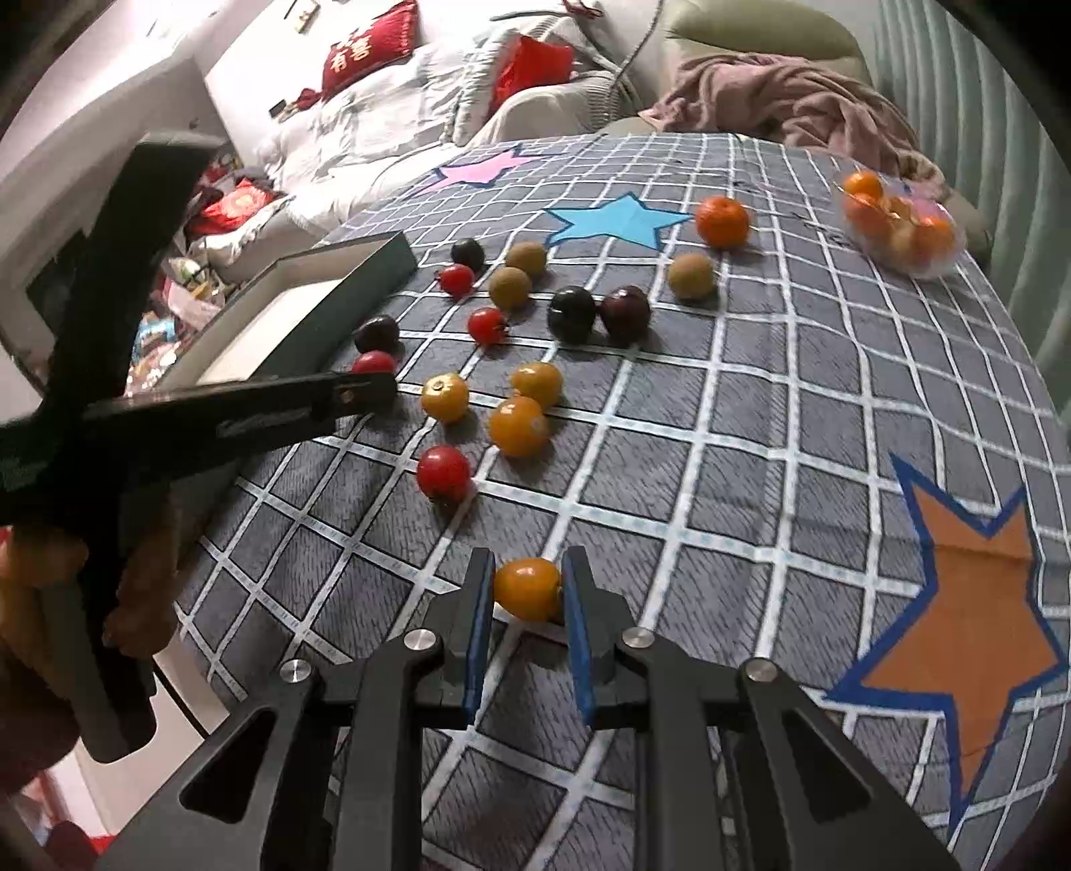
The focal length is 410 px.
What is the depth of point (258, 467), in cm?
20.5
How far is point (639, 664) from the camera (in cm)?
6.9
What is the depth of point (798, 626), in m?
0.100
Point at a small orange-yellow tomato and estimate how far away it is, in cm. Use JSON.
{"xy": [527, 588], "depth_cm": 11.1}
